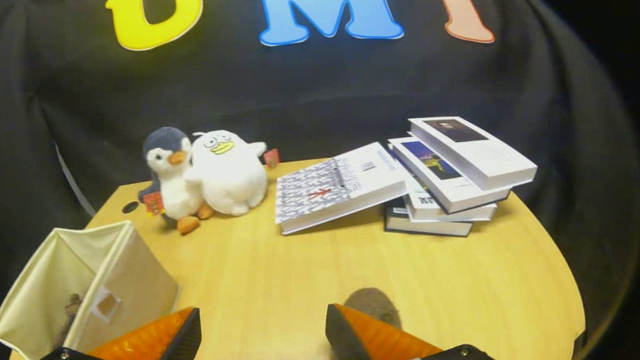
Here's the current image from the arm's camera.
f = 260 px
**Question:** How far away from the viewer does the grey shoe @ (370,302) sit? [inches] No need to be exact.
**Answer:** Looks like 10 inches.

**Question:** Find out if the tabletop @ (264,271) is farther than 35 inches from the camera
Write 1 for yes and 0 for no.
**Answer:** 0

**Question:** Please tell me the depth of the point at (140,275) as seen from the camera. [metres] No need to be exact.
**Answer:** Looks like 0.26 metres.

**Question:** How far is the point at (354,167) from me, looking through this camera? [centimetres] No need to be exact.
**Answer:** Approximately 51 centimetres.

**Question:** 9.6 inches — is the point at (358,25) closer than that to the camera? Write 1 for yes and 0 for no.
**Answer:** 0

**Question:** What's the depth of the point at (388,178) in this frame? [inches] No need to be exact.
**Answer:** Estimated at 17 inches.

